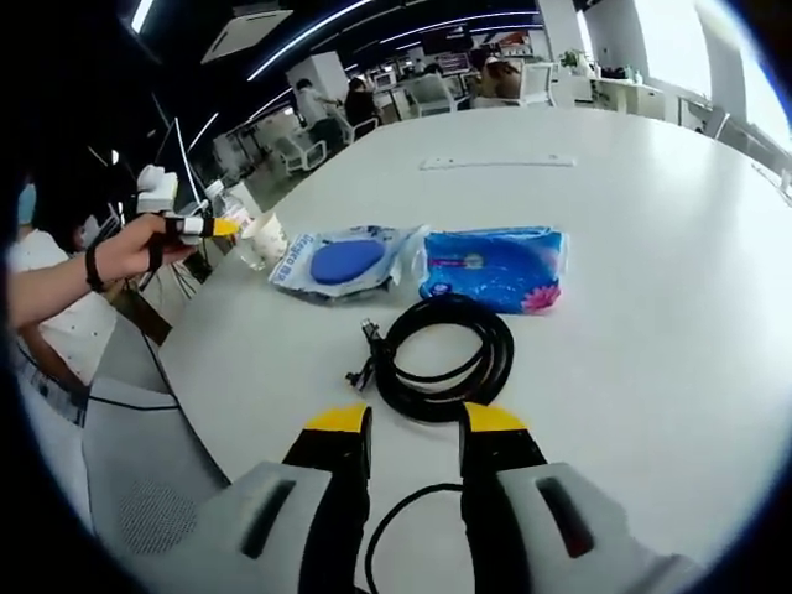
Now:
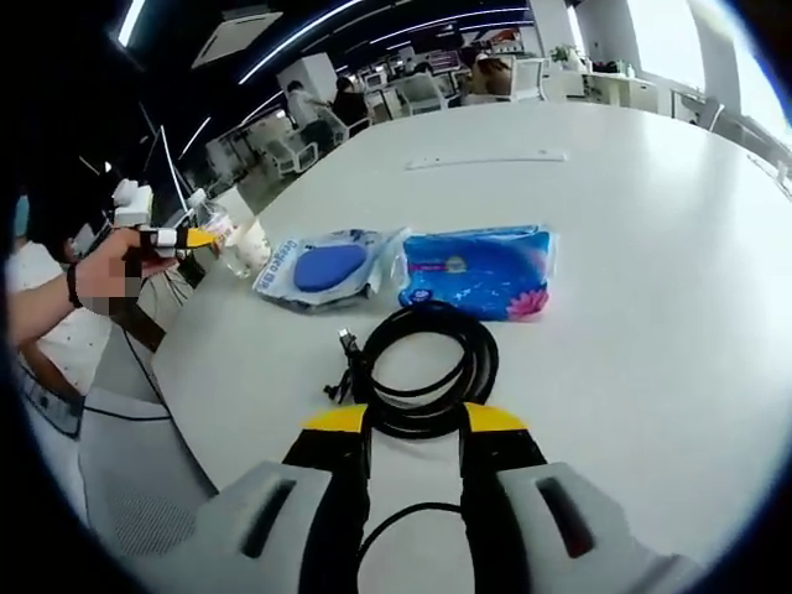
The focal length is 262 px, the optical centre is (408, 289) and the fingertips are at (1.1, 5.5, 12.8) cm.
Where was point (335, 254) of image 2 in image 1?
[353, 249]
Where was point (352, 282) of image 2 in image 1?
[372, 275]
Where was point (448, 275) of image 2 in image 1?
[466, 270]
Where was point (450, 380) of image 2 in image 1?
[468, 368]
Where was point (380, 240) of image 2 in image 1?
[398, 237]
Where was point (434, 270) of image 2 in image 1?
[453, 265]
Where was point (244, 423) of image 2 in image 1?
[258, 414]
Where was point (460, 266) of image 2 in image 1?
[478, 262]
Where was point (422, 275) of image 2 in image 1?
[441, 270]
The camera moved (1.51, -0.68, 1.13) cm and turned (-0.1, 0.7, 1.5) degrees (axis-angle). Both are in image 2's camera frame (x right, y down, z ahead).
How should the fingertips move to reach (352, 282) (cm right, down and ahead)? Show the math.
In image 1: (372, 275)
Lens distortion: too large to triangulate
Estimated depth ≈ 26.9 cm
Right of the camera ≈ -5.9 cm
Down from the camera ≈ -0.7 cm
Offset = (right, down, depth) - fingertips = (-5.9, -0.7, 26.9) - (1.1, 5.5, 12.8) = (-7.0, -6.2, 14.1) cm
Between the fingers? no
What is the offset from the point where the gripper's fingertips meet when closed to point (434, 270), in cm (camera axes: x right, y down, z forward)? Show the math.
In image 1: (453, 265)
Lens distortion: small
With the camera's turn undone = (453, 265) rotated by (0.1, -0.7, -1.5) degrees = (449, 263)
Shift in x = 449 - 434 = 15 px
Pixels from centre = 449 - 408 = 41 px
Depth = (focal length * move right - pixels from centre * move ahead) / shift = (262 * 1.51 - 41 * 1.13) / 15 = (395.62 - 46.33) / 15 = 349.29 / 15 = 23.3 cm
Right of the camera = (x - centre x) * depth / focal length = (434 - 408) * 23.3 / 262 = 2.3 cm
Down from the camera = (y - centre y) * depth / focal length = (270 - 289) * 23.3 / 262 = -1.7 cm
Offset = (right, down, depth) - fingertips = (2.3, -1.7, 23.3) - (1.1, 5.5, 12.8) = (1.2, -7.2, 10.5) cm
Between the fingers? no
